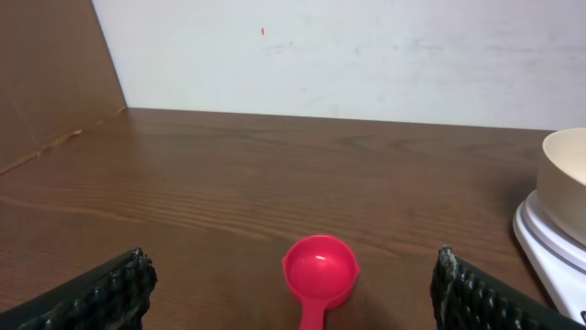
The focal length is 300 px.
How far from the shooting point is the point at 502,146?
0.493 meters

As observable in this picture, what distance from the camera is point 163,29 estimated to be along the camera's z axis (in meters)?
0.591

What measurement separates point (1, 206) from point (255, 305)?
0.384 metres

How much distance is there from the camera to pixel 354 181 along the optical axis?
41.8cm

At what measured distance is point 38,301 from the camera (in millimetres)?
62

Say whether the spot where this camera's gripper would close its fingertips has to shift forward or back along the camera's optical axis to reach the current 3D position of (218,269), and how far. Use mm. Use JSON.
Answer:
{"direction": "forward", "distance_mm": 201}

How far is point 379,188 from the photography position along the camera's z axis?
0.404m

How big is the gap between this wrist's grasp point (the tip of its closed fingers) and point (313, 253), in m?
0.198

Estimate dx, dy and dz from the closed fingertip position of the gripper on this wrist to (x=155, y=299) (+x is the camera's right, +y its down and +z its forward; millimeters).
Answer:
(-127, 88, 174)

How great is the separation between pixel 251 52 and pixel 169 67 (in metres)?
0.188

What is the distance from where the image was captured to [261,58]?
0.581 m

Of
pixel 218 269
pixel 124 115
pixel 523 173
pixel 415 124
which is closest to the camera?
pixel 218 269

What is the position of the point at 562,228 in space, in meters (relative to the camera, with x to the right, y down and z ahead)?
(0.242, 0.057, 0.267)

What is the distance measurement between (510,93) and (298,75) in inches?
15.25

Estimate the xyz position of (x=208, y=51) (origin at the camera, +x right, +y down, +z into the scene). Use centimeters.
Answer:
(-17.4, -22.8, 59.5)

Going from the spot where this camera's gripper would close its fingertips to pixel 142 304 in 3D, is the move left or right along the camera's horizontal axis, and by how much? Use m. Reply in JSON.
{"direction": "left", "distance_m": 0.048}

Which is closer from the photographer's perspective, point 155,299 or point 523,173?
point 155,299

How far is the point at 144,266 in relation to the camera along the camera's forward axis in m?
0.095

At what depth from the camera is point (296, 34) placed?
0.546 metres

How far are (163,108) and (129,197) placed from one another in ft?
1.122

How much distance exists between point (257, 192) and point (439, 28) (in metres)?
0.409

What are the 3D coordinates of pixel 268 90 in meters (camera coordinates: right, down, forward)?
(-0.054, -0.154, 0.611)

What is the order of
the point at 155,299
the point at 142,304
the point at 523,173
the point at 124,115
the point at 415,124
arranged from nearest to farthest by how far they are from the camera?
the point at 142,304 → the point at 155,299 → the point at 523,173 → the point at 415,124 → the point at 124,115

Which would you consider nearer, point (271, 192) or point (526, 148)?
point (271, 192)

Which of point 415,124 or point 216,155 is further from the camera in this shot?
point 415,124

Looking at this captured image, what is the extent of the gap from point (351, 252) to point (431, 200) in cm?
17.0

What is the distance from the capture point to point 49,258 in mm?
313
